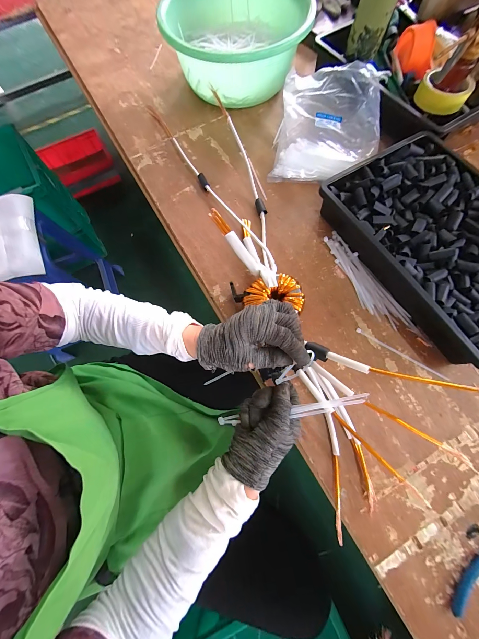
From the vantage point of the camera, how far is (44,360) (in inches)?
18.44

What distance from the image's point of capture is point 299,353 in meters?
0.269

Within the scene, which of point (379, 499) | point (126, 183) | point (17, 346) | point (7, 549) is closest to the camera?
point (7, 549)

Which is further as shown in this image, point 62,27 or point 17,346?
point 62,27

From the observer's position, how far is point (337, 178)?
41.8 centimetres

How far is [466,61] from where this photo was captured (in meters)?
0.434

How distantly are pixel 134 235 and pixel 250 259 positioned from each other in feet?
3.908

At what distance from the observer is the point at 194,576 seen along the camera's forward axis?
260 millimetres

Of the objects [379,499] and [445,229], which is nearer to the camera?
[379,499]

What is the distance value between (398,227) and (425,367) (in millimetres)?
228

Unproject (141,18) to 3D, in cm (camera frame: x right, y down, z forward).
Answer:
(-26.8, -82.6, 66.0)

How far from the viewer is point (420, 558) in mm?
296

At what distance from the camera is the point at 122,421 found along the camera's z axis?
0.371 m

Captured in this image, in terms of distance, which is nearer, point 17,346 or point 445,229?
point 17,346

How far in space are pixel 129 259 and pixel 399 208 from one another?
133.0cm

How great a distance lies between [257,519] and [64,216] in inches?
50.72

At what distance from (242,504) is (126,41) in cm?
105.7

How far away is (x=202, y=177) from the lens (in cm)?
48.5

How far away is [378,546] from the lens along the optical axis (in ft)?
0.989

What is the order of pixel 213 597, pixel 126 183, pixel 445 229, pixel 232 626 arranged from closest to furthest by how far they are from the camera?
pixel 445 229, pixel 213 597, pixel 232 626, pixel 126 183

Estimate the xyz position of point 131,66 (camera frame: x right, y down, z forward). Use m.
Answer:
(-0.279, -0.656, 0.623)

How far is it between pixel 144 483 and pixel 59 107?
91.50 inches

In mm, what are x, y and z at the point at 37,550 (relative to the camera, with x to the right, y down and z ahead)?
(-172, 197, 205)
